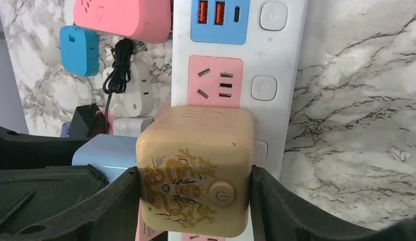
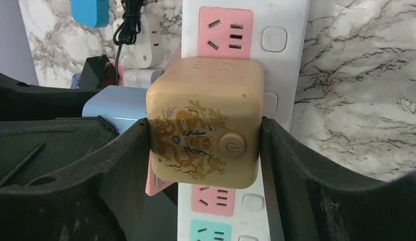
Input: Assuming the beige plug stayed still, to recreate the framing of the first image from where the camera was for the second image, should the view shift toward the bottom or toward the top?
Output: toward the top
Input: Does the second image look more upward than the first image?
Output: no
